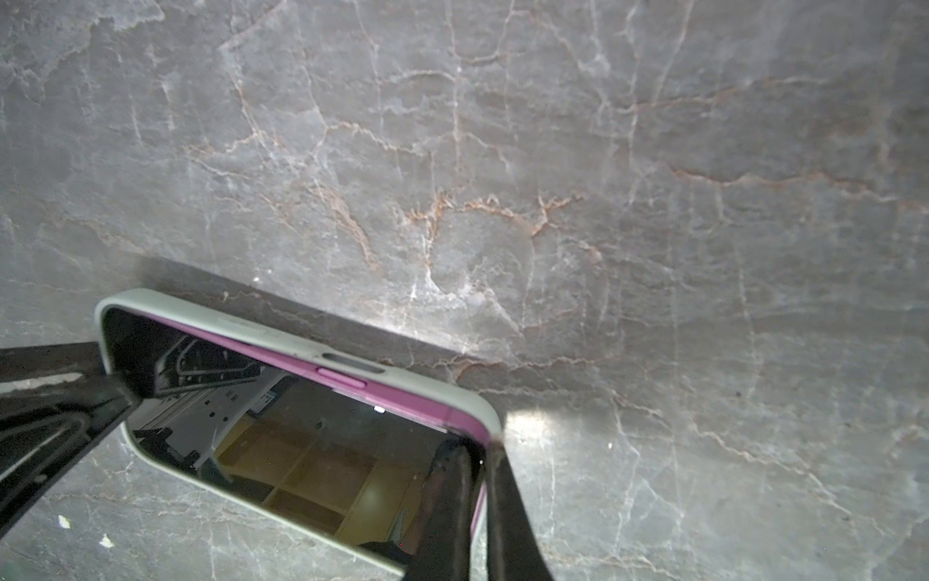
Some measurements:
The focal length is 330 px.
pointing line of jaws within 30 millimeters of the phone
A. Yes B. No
B
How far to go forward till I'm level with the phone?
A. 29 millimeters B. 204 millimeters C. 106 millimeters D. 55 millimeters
A
